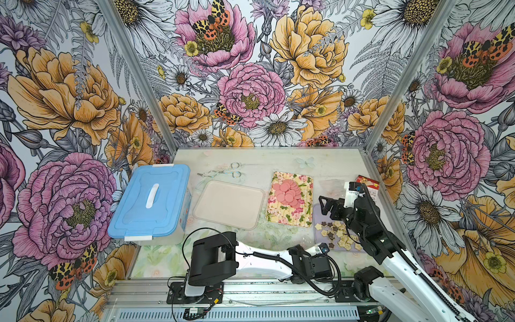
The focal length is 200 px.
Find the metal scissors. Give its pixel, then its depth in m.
(234, 166), 1.156 m
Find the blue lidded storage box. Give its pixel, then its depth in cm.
(154, 208), 78.8 cm
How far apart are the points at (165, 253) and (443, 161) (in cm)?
114.9
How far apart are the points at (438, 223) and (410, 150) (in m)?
0.323
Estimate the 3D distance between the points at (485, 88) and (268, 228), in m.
0.882
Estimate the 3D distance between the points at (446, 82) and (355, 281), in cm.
78.2
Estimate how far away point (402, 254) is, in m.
0.500
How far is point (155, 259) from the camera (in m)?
0.835
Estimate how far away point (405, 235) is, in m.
0.949
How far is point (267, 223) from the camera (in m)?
0.934
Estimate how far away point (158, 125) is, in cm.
109.9
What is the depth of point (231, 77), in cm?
95.4
